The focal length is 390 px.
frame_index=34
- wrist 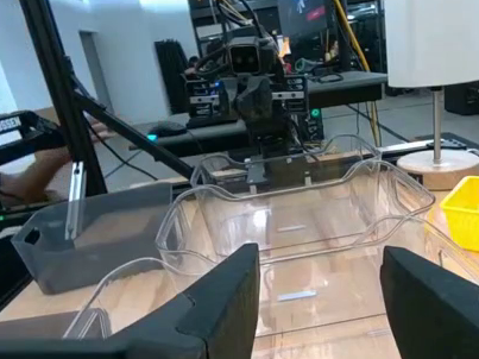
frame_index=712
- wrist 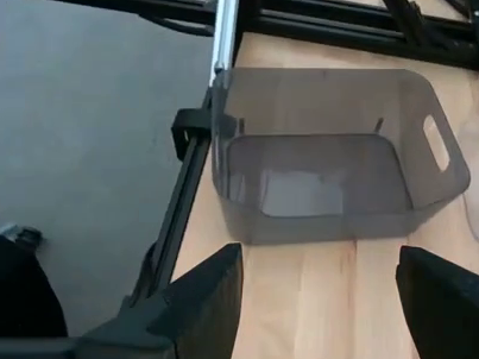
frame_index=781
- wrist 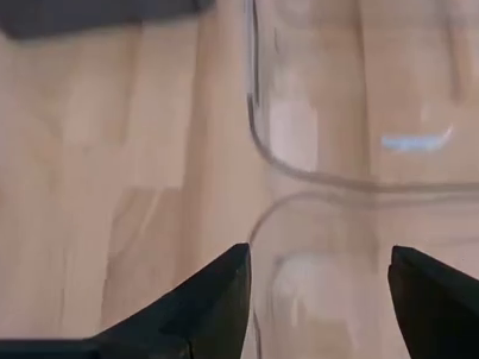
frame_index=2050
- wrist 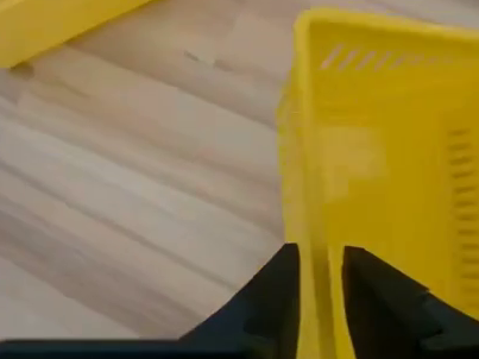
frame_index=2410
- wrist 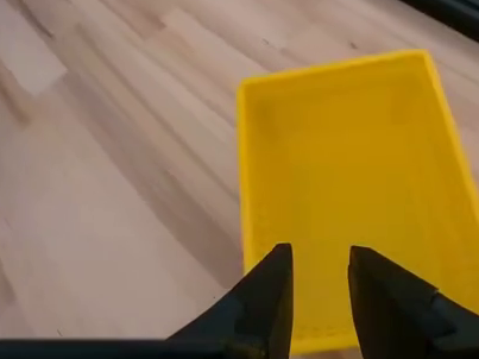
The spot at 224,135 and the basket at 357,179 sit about 4.3in from each other.
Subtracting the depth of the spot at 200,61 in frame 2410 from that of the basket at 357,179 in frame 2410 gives -3.9in.
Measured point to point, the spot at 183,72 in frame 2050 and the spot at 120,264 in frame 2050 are 4.8in apart.
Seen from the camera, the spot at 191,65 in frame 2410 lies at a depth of 13.7in.
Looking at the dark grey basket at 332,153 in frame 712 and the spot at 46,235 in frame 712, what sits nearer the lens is the dark grey basket at 332,153 in frame 712.
